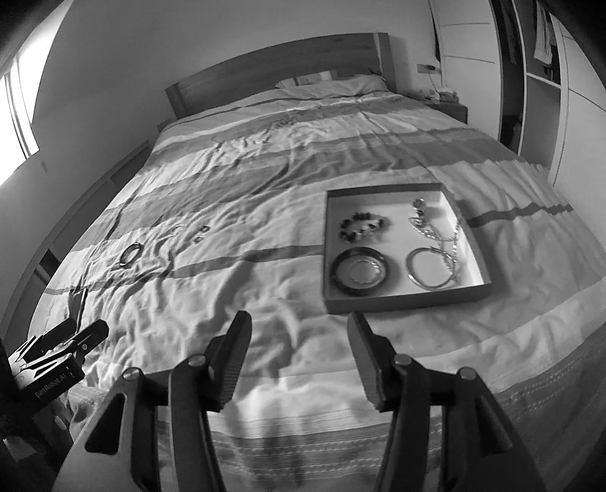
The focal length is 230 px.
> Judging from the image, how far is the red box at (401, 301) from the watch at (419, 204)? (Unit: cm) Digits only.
18
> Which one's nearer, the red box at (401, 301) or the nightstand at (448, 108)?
red box
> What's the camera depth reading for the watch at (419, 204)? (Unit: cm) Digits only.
33
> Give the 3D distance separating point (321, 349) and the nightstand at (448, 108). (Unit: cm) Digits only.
186
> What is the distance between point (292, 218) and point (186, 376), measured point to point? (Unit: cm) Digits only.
35
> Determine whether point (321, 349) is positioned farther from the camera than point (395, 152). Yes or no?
No
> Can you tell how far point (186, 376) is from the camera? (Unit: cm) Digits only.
6
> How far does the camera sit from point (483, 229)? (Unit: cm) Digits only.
28
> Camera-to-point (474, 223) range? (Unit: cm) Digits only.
29
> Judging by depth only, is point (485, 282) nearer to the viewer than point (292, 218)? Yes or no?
Yes
